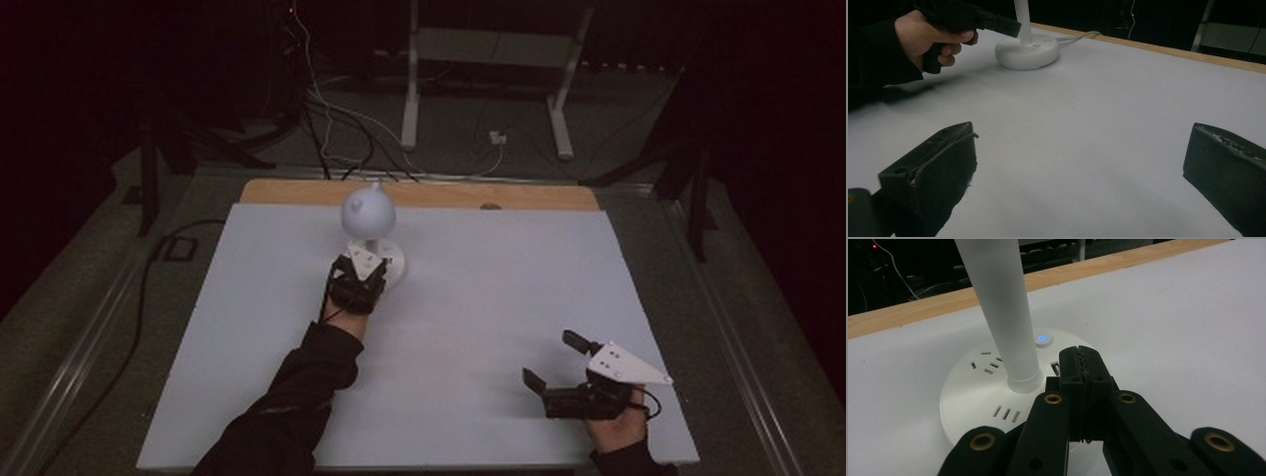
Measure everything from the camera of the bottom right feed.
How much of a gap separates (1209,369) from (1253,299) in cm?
14.3

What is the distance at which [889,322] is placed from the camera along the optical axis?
28.2 centimetres

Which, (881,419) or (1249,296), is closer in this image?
(881,419)

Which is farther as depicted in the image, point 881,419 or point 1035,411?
point 881,419

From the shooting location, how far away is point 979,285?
0.088 m

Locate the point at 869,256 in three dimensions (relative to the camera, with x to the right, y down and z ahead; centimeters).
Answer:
(-115.4, -62.2, 130.7)

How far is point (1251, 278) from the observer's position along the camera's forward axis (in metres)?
0.281

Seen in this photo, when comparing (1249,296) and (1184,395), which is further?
(1249,296)

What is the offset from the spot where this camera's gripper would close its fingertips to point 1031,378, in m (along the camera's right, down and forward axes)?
(-0.026, 0.006, 0.022)

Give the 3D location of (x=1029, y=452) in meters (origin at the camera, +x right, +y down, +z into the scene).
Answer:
(-0.007, 0.023, 0.052)

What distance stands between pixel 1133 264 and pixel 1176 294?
0.424 ft

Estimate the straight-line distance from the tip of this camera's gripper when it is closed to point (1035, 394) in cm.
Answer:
3.8

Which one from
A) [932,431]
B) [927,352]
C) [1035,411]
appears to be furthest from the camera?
[927,352]

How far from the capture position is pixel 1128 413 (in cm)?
6.6

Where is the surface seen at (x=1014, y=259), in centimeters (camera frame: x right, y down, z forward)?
(-1.7, -4.0, 8.6)

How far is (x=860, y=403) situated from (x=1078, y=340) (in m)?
0.188

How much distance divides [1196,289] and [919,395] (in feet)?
1.082

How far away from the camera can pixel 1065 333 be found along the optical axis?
17.8 cm

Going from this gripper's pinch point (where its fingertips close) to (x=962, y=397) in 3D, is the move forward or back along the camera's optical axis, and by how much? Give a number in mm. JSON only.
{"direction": "forward", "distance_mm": 25}

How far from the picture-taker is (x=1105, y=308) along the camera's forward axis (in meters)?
0.252

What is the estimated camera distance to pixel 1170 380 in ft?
0.578

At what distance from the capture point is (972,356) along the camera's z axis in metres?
0.166

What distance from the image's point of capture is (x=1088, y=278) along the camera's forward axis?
30.6 centimetres

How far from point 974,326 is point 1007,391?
0.425 feet

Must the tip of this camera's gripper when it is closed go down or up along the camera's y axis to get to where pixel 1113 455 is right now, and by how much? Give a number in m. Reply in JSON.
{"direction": "down", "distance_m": 0.027}

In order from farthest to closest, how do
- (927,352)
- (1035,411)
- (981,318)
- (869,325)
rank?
(869,325), (981,318), (927,352), (1035,411)

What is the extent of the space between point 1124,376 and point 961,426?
12.9 centimetres
